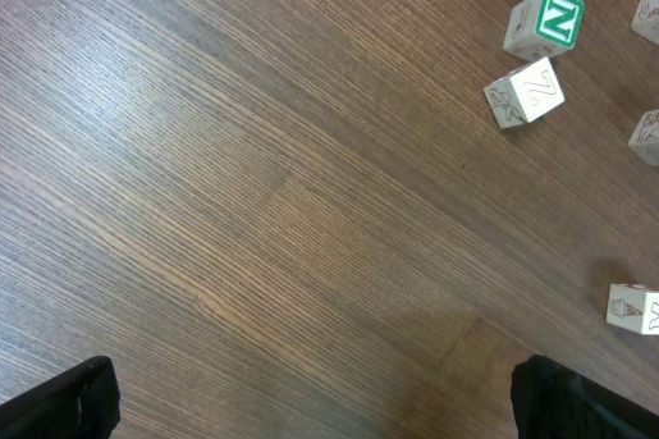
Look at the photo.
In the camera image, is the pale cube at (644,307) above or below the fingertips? above
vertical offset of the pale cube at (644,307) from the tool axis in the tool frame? down: 10.0 cm
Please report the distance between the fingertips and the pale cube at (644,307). ~29.3 cm
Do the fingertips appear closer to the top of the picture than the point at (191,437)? yes
